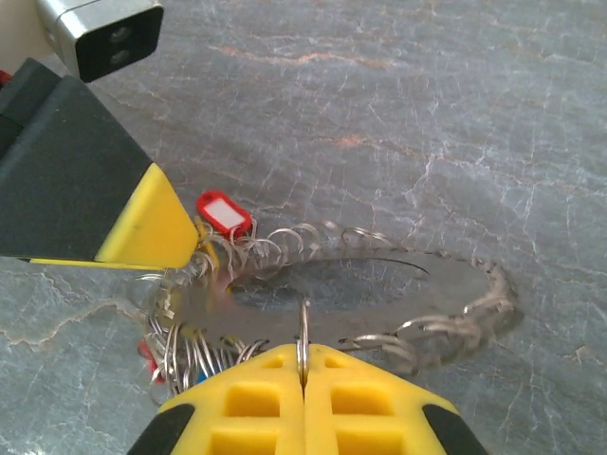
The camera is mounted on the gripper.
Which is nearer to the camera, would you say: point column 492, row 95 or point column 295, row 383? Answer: point column 295, row 383
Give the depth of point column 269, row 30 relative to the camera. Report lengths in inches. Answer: 14.5 inches
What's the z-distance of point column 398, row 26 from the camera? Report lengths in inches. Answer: 14.2 inches
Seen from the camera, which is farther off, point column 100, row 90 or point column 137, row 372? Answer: point column 100, row 90
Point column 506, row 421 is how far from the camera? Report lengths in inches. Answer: 7.0 inches
